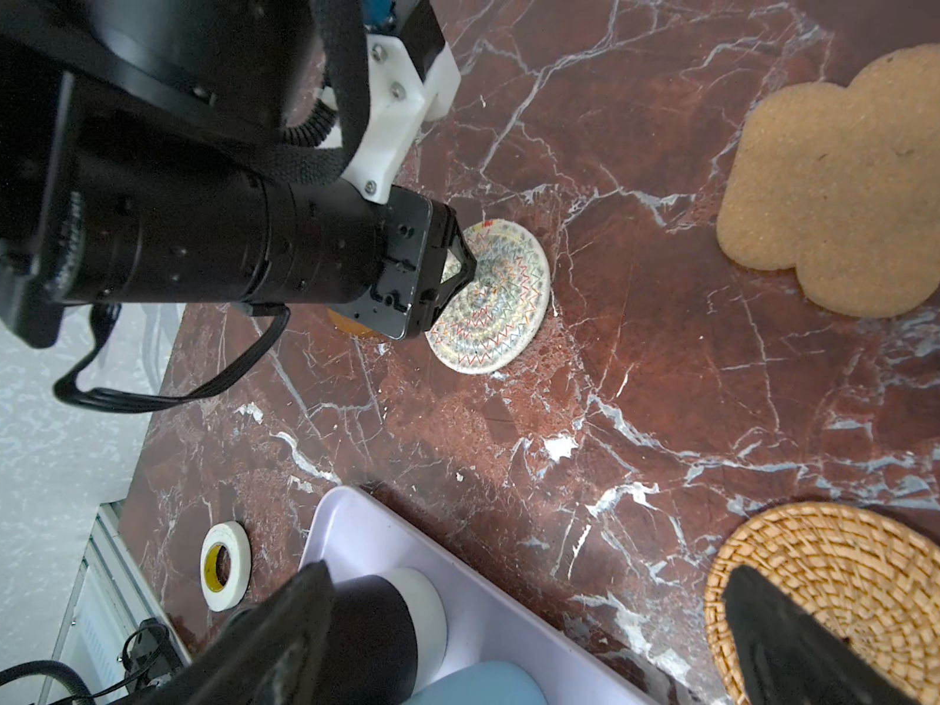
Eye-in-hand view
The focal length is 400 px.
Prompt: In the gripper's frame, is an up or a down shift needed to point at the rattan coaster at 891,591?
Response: down

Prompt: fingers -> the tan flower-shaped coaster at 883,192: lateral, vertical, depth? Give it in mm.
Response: right 167 mm / up 68 mm / forward 130 mm

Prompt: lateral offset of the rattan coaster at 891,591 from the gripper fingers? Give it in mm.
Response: right 152 mm

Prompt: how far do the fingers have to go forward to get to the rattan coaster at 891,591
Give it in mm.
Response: 41 mm

